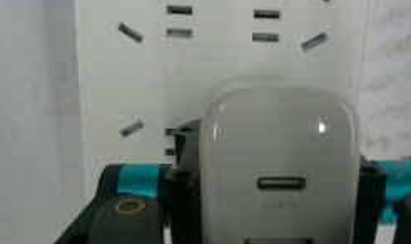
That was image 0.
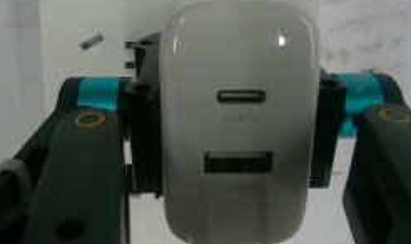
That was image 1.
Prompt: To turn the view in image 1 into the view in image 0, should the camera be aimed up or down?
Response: up

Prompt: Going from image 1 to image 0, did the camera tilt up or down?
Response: up

